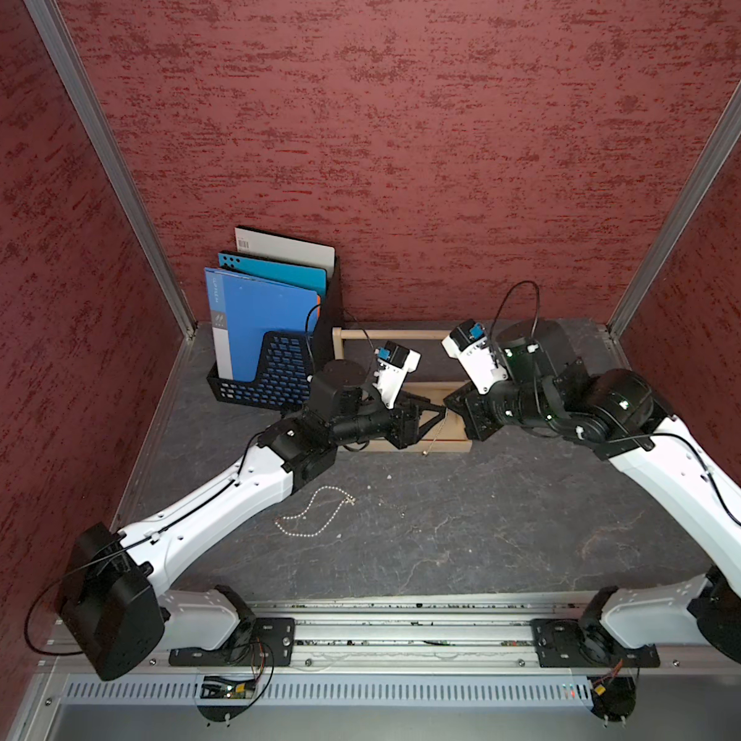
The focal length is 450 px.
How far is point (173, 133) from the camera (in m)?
0.872
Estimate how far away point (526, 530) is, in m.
0.885
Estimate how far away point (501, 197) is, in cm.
97.6
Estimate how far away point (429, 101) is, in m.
0.821
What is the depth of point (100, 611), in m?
0.432
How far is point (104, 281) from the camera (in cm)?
89.6
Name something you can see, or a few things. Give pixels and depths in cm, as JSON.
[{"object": "pearl bead necklace", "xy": [349, 499], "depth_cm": 91.5}]
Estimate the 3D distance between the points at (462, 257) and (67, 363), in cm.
85.2
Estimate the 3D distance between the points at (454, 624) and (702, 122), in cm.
104.6
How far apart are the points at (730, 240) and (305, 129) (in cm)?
85.1
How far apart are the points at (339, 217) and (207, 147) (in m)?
0.295
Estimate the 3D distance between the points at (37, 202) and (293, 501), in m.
0.687
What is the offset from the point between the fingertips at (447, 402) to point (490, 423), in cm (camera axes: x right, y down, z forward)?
4.2, 2.1, -9.1
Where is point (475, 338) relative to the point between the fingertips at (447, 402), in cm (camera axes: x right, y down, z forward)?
2.0, -8.9, -10.7
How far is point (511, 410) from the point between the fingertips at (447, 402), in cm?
14.7
